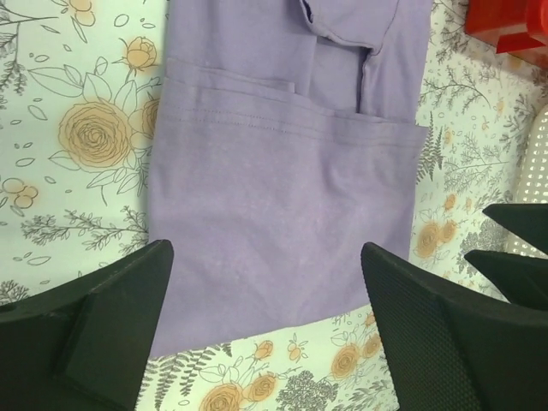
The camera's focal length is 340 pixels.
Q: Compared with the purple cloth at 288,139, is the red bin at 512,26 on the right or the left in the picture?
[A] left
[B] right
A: B
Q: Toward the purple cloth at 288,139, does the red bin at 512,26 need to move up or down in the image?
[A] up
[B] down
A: B
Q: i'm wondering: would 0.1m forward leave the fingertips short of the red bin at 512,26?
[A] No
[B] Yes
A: B
